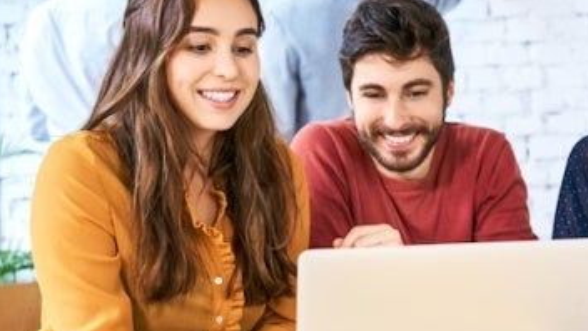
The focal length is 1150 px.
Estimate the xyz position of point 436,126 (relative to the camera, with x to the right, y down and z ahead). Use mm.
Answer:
(252, -69, 2028)

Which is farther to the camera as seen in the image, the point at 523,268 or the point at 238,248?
the point at 238,248

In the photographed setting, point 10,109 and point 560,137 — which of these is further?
point 10,109

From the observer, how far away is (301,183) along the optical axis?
1.90 meters

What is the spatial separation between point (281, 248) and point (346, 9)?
58.9 inches

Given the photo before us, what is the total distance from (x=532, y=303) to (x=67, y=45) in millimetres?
2762

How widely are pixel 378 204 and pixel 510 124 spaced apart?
1575mm

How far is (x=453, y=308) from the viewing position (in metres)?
1.07

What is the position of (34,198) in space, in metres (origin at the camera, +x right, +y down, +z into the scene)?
(-0.36, 0.05, 1.65)

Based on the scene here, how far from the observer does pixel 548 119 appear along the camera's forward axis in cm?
350

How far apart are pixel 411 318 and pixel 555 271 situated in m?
0.14

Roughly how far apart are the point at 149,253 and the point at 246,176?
236 millimetres

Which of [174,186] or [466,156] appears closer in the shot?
[174,186]

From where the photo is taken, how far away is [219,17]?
1.75 meters

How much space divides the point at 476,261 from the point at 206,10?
0.80m

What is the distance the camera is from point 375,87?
2.01m

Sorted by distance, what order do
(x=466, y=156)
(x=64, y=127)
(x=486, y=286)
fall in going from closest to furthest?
(x=486, y=286) < (x=466, y=156) < (x=64, y=127)

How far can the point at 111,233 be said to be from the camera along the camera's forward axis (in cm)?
164

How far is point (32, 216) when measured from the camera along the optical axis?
64.8 inches

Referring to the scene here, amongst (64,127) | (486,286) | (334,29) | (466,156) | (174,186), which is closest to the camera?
(486,286)

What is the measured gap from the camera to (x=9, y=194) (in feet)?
13.8

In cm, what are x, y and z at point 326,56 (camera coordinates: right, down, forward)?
(9, -30, 316)

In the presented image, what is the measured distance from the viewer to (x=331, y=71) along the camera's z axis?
10.3 feet
